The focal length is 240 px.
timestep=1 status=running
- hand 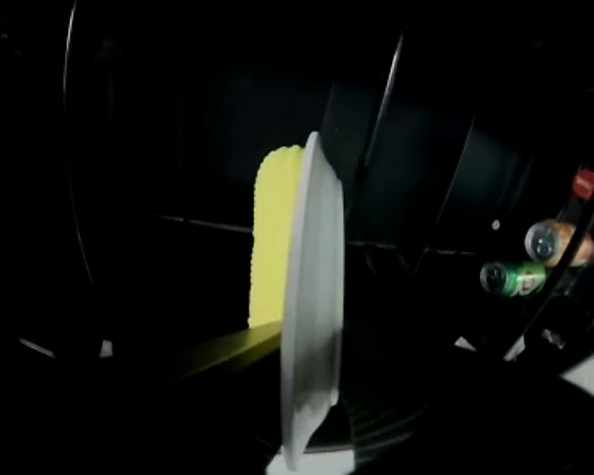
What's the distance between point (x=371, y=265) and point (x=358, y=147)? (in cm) approx 19.0 cm
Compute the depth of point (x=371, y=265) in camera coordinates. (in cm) About 38.6 cm.
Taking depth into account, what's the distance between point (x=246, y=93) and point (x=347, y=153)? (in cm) Roughly 17.0 cm.
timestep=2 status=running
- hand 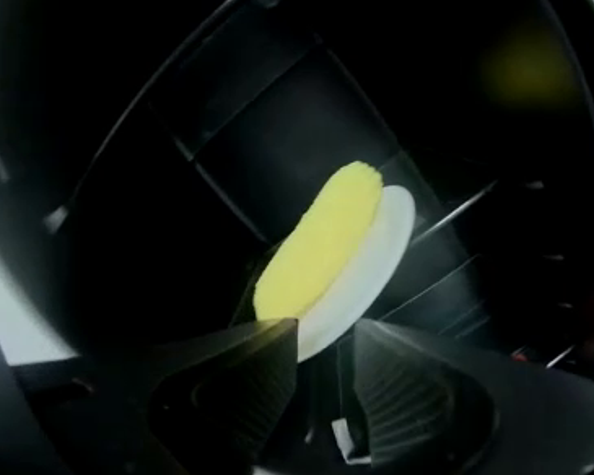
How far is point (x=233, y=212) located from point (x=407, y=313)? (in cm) Roughly 37.2 cm.
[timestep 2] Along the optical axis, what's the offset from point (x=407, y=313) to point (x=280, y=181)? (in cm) Estimated -6.1 cm.
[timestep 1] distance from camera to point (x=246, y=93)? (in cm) Close to 30.9 cm.
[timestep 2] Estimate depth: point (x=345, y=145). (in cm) Its depth is about 34.5 cm.
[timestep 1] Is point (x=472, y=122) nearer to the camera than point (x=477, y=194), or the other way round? Looks like point (x=472, y=122).
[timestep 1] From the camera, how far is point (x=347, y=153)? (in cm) Approximately 34.5 cm.
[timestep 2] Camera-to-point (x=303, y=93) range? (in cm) 32.3 cm from the camera.
